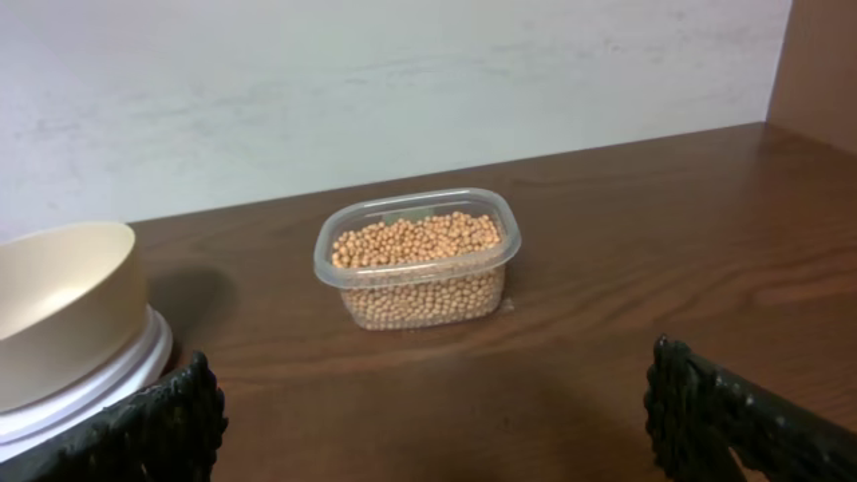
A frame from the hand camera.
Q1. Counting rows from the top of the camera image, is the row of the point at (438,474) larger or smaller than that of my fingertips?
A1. larger

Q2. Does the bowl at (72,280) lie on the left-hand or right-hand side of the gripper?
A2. left

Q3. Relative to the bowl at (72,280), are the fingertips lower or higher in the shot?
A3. lower

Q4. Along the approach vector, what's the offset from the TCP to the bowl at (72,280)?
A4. around 24.9 cm

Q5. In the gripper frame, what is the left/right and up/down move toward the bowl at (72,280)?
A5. left 30.6 cm and down 11.6 cm

